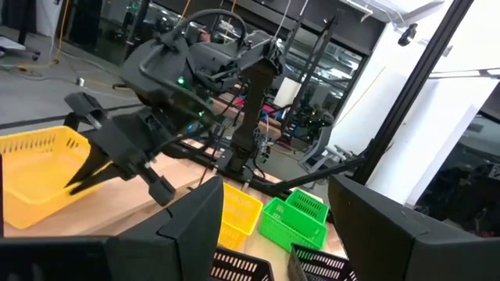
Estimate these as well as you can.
1. How far ahead of your fingertips is the yellow basket at pixel (x=44, y=153), counting only the way the gripper faces? I need it in millimeters. Number only.
272
2. sideways offset the yellow basket at pixel (x=44, y=153) vs gripper
I need it in millimeters.
left 344
